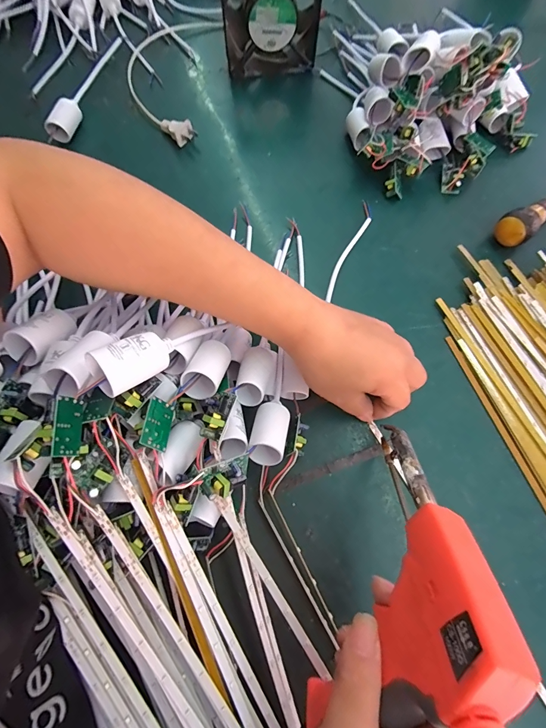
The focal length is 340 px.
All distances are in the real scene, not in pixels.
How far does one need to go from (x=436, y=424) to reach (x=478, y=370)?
71 mm

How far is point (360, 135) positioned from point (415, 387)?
320 mm

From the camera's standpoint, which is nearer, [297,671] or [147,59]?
[297,671]

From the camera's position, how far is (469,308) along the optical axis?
0.35m

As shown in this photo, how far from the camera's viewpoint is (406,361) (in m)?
0.27

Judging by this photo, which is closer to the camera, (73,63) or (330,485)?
(330,485)

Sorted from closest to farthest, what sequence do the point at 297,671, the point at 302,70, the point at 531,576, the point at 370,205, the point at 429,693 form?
the point at 429,693, the point at 297,671, the point at 531,576, the point at 370,205, the point at 302,70

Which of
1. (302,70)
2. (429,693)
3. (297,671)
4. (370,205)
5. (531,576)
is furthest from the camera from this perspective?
(302,70)

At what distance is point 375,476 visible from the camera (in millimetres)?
305

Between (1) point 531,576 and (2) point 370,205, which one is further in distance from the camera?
(2) point 370,205

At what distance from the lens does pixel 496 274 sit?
366mm

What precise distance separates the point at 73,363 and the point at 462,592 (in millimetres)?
237

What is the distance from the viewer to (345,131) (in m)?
0.46

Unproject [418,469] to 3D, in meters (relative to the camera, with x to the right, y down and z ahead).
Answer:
(0.100, 0.072, 0.237)

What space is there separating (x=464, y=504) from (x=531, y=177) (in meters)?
0.41

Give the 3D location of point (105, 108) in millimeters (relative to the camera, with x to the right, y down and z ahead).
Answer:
(-225, -343, 462)

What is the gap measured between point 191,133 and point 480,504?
52.1cm

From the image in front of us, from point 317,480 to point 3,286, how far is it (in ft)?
0.89

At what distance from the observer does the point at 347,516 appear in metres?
0.30

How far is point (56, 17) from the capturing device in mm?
493

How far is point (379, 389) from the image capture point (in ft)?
0.86

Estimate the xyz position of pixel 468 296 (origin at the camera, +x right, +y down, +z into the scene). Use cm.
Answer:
(20.5, -7.1, 36.1)

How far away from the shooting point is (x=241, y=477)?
238 mm
